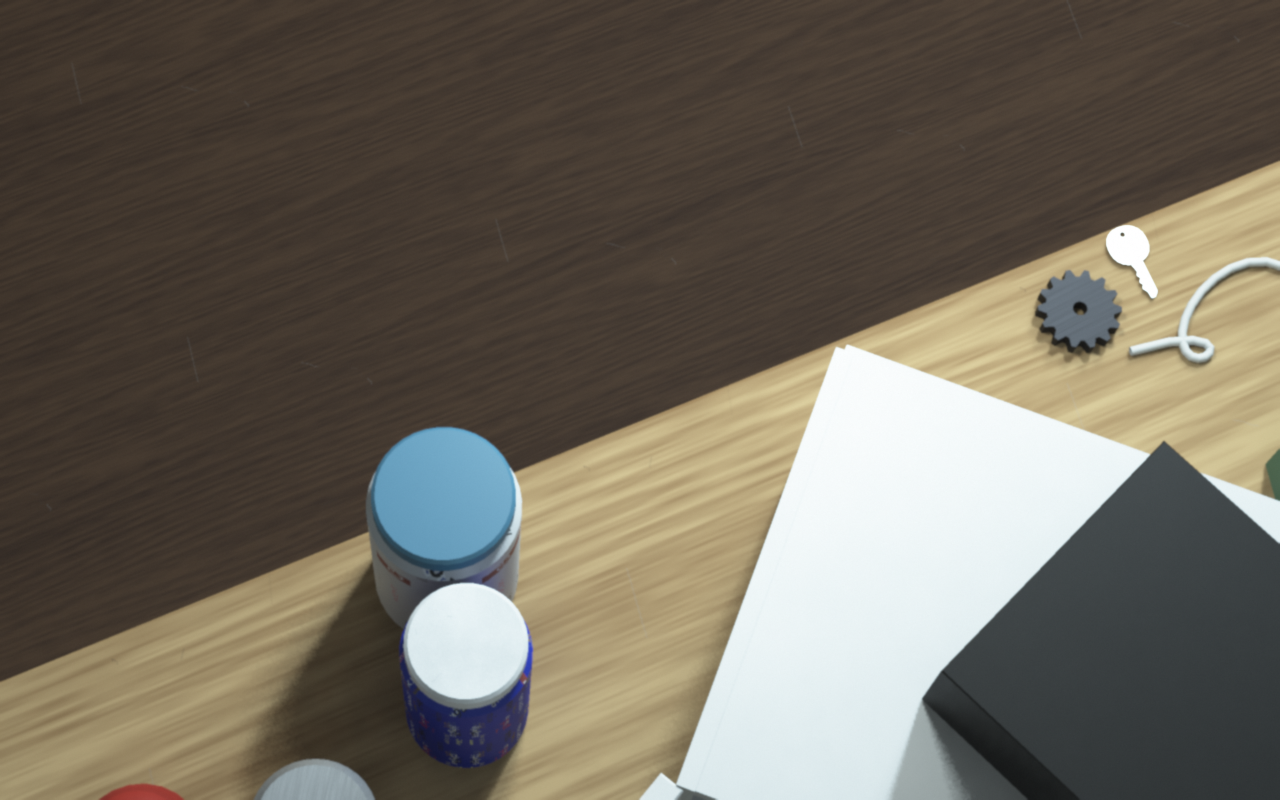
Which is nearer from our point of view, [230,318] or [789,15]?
[230,318]

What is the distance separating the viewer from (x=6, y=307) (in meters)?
2.347

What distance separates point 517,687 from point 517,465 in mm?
1042

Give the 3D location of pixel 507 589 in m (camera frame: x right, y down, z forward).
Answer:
(-0.074, 0.105, 1.385)

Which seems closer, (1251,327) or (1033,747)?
(1033,747)

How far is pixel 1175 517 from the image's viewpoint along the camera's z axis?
1.214 metres

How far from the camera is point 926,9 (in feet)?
8.267

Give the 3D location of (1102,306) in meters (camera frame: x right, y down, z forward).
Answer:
(0.280, -0.057, 1.511)

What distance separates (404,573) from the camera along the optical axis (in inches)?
51.45

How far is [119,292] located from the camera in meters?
2.359

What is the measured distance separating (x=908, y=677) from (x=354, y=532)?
1125 mm

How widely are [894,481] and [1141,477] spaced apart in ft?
0.416

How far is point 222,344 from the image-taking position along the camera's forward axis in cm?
234.7

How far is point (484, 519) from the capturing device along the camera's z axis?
129.4 cm

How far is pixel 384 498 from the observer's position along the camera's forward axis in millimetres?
1294

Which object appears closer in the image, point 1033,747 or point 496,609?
point 1033,747

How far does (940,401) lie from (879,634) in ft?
0.426

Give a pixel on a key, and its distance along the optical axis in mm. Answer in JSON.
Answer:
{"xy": [1131, 254], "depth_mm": 1532}
